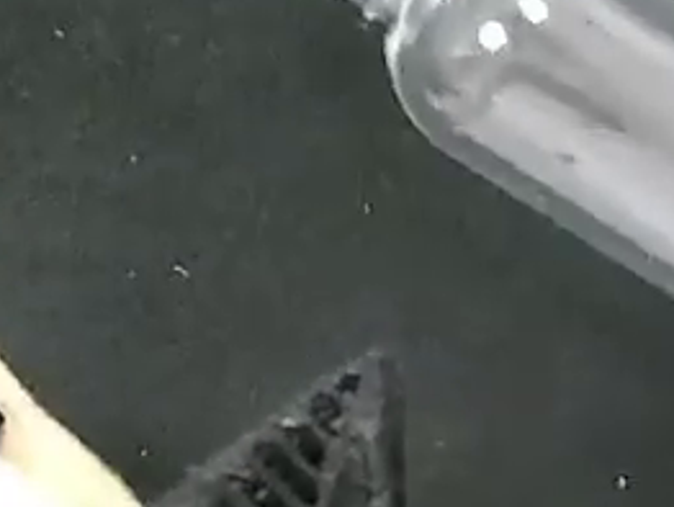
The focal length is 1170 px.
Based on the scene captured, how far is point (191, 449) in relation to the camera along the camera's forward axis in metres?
0.232

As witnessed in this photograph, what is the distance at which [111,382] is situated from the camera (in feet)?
0.743

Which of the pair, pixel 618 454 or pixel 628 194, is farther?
pixel 618 454

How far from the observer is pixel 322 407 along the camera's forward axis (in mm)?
123

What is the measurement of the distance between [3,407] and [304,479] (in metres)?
0.128

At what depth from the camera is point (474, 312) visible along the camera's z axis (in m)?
0.223

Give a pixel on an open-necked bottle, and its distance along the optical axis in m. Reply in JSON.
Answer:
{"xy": [667, 135], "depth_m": 0.185}

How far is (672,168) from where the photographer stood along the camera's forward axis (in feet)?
0.614

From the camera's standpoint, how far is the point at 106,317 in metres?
0.222

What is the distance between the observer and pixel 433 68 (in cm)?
18.4

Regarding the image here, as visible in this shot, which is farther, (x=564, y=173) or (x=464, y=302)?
(x=464, y=302)

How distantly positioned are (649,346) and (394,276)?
0.175ft

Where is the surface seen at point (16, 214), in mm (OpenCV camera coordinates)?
(-56, -7, 216)

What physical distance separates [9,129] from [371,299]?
0.070 m

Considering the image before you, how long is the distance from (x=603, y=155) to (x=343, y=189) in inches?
1.99

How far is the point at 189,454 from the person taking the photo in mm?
232

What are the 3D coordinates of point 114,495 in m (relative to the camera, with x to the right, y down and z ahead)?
(-0.042, 0.047, 0.235)
